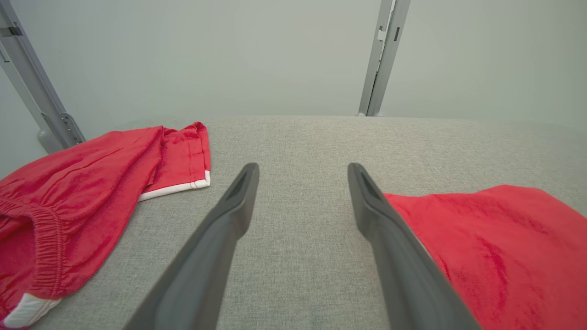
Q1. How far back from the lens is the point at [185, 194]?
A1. 256 mm

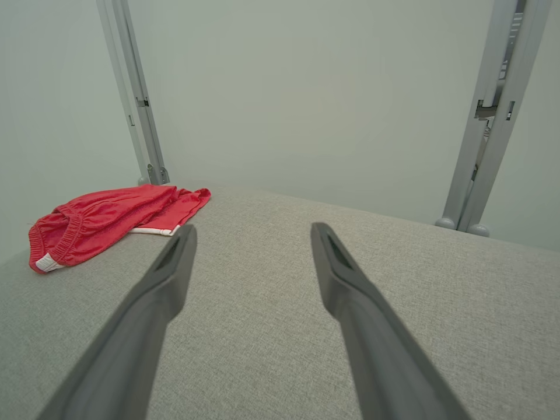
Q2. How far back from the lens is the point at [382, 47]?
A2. 621 mm

